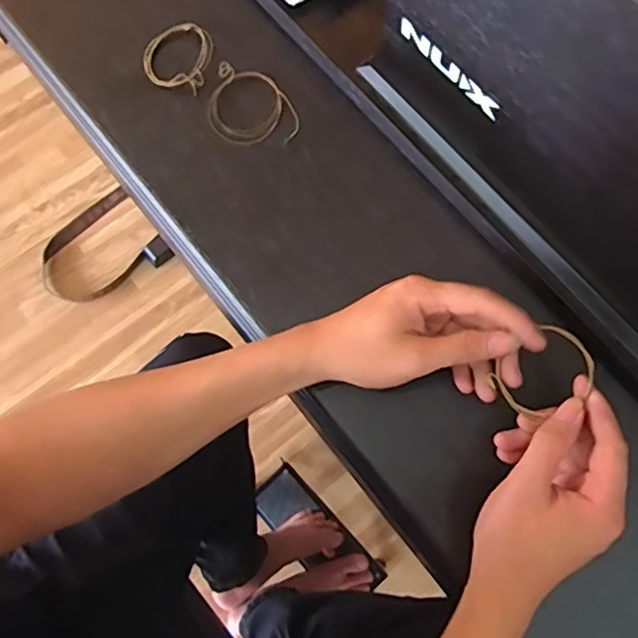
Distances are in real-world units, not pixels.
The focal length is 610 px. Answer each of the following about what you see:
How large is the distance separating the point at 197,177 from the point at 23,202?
97.0cm

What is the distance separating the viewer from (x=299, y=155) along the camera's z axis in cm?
48.6

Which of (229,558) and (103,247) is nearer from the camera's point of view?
(229,558)

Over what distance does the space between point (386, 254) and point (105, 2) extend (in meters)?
0.338

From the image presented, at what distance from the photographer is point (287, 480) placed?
1244 mm

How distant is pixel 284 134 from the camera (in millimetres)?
494

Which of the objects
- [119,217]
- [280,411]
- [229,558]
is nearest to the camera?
[229,558]

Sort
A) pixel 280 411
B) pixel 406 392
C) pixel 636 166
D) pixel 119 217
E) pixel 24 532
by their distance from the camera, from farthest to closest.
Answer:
pixel 119 217 > pixel 280 411 > pixel 406 392 > pixel 24 532 > pixel 636 166

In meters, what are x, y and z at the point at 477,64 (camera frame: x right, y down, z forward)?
(0.105, -0.169, 0.407)

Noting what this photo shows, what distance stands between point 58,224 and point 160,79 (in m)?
0.870

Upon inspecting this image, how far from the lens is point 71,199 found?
1313mm

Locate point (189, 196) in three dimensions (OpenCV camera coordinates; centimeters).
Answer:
(-10.5, -9.9, 49.6)

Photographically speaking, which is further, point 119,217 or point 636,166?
point 119,217

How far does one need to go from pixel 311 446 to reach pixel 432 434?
27.84 inches

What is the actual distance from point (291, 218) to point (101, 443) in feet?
0.713

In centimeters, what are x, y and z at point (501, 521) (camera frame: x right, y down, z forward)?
(11.0, 12.2, 37.0)

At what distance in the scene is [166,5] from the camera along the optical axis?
20.73 inches

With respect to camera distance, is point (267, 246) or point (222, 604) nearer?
point (267, 246)

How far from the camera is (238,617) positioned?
915mm

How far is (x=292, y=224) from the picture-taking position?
48.2 cm

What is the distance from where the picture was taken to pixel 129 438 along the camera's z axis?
39.8 centimetres

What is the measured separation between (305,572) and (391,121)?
745mm

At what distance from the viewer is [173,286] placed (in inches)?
49.20
